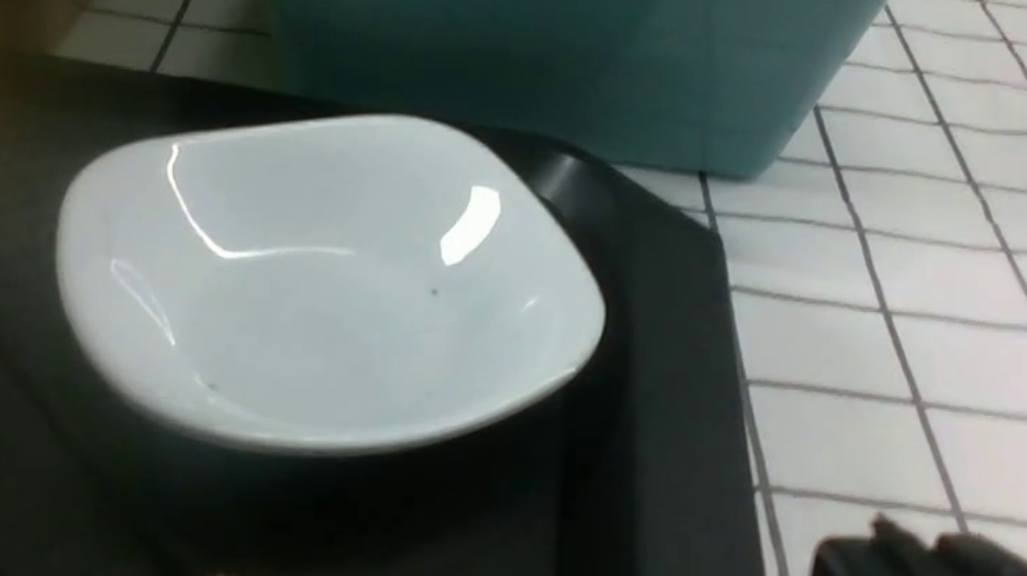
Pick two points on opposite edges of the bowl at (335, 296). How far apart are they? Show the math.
Actual size ≈ 12.6 cm
Opposite edges: (68, 317), (583, 259)
Apparent size = √((583 − 68)² + (317 − 259)²) = 518 px
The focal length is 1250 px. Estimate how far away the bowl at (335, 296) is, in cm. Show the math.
Depth = focal length × actual size ÷ apparent size = 1250 × 12.6 ÷ 518 = 30.4 cm
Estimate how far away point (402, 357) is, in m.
0.321
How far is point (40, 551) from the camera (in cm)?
26.8
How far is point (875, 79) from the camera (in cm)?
47.7
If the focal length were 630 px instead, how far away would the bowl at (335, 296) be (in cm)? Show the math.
Depth = focal length × actual size ÷ apparent size = 630 × 12.6 ÷ 518 = 15.3 cm
